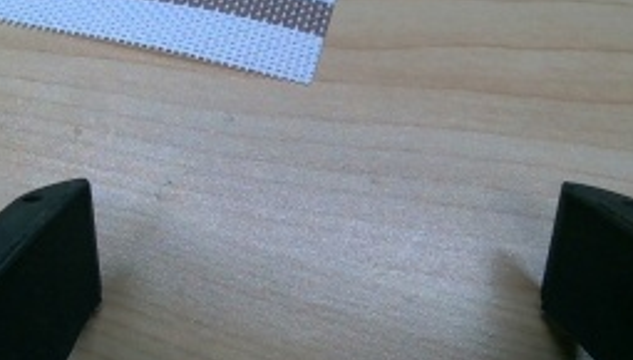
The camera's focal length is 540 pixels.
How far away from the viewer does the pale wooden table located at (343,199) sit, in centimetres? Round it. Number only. 11
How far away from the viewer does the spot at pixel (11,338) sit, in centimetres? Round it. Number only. 6
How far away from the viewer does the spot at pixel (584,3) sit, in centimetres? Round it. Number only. 14
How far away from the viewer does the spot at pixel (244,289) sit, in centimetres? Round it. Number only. 10
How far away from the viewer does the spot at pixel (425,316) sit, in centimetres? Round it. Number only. 10
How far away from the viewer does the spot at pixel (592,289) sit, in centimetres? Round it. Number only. 8
